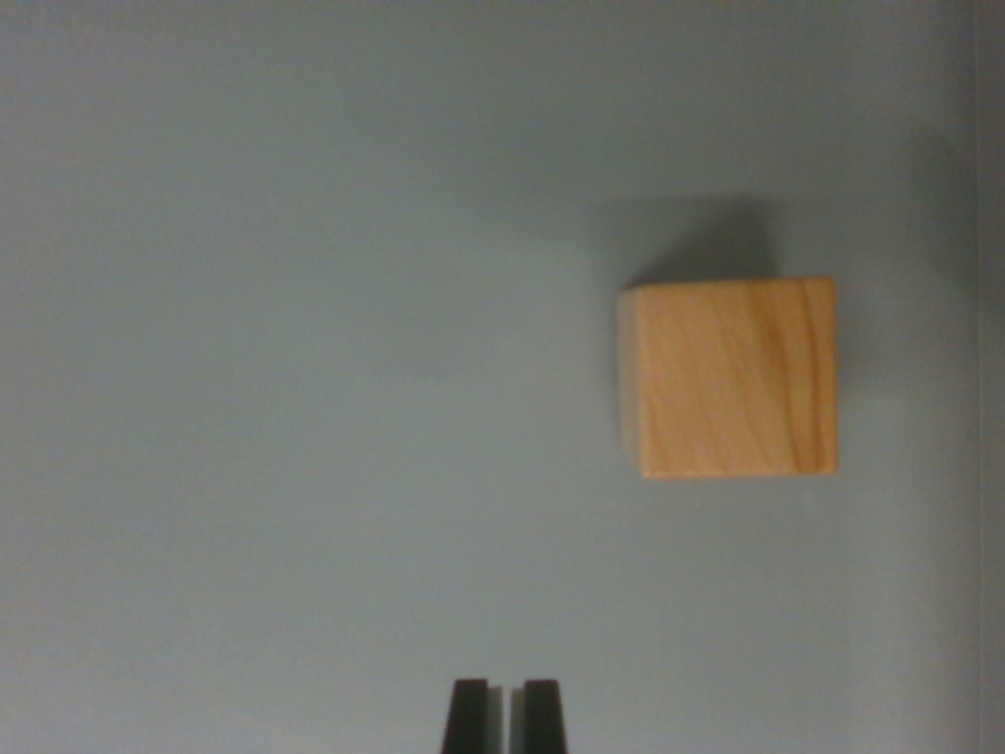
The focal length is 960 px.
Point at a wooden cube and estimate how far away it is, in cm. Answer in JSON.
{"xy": [727, 362], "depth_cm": 21.5}
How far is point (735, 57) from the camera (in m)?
0.250
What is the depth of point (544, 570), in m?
0.263
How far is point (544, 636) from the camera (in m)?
0.264
